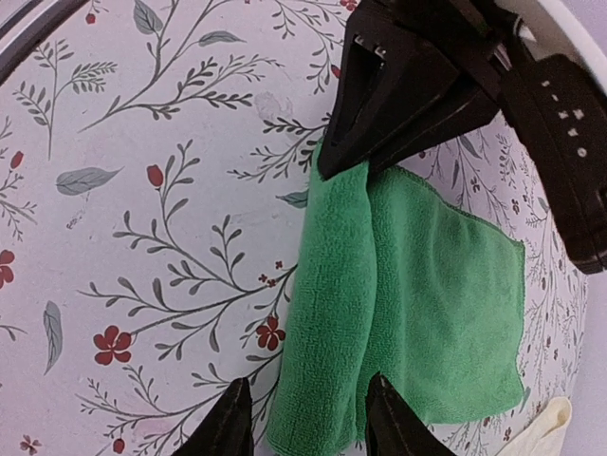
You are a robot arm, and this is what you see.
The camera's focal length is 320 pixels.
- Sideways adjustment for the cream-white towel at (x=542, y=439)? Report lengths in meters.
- The side-to-side move that centers the gripper on the cream-white towel at (x=542, y=439) is 0.29 m to the right.
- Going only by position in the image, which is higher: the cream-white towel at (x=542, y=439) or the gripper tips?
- The gripper tips are higher in the image.
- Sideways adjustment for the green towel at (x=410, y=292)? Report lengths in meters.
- The side-to-side move that centers the gripper on the green towel at (x=410, y=292) is 0.06 m to the right.
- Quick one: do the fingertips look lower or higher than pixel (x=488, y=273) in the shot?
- The fingertips are lower in the shot.
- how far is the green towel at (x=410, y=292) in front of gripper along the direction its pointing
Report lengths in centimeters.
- Depth-wise, along the approach, the green towel at (x=410, y=292) lies in front of the fingers by 8 cm.
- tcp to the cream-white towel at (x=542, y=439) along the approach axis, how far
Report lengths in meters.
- Ignoring sideways offset, the cream-white towel at (x=542, y=439) is ahead of the fingertips along the tool axis by 0.06 m.
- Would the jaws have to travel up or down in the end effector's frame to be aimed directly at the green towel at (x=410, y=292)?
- For pointing at the green towel at (x=410, y=292), the required vertical shift in the end effector's frame is down.
